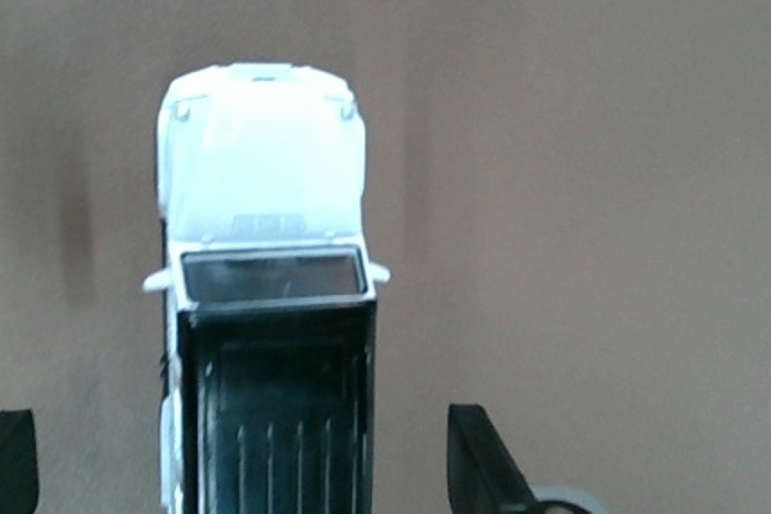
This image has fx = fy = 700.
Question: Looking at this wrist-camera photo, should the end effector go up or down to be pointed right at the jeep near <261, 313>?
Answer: up

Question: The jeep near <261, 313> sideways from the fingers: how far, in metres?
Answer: 0.005m to the right

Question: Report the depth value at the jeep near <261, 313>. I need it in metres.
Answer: around 0.145m

